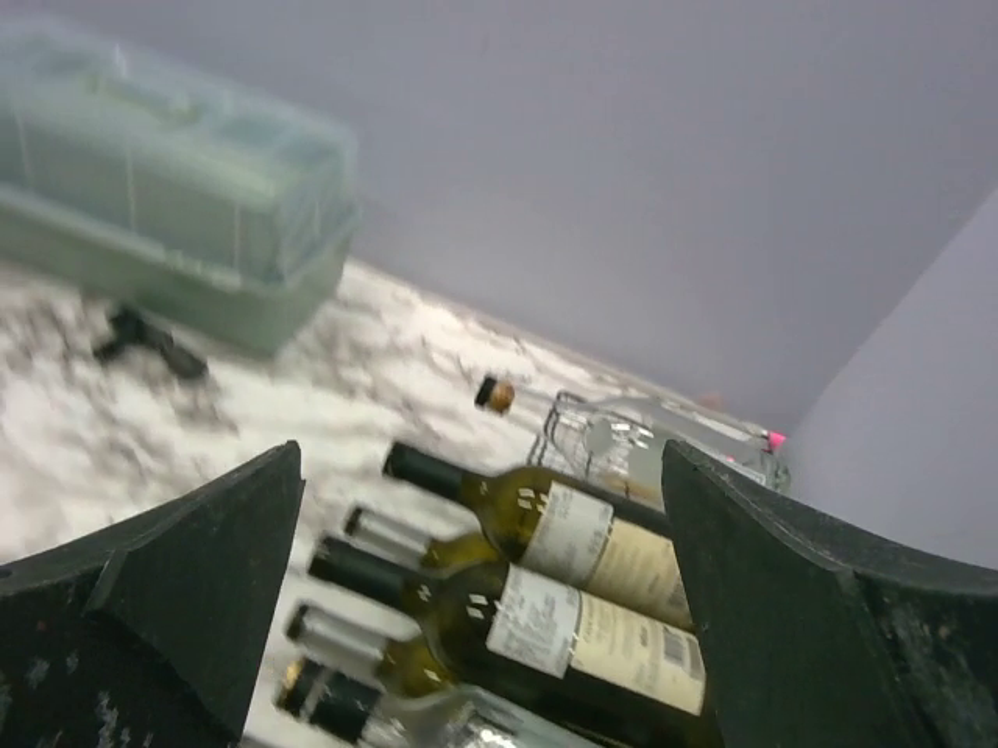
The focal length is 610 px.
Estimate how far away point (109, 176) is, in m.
0.570
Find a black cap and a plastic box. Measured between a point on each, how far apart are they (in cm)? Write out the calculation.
Black cap: at (348, 702), depth ≈ 30.5 cm
Plastic box: at (178, 194), depth ≈ 56.3 cm
Difference in the image plane ≈ 40.3 cm
Depth difference = 56.3 - 30.5 = 25.8 cm
Total distance = √(difference in the image plane² + depth difference²) = √(40.3² + 25.8²) = 47.9 cm
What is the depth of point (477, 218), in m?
0.773
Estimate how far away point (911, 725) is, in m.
0.061
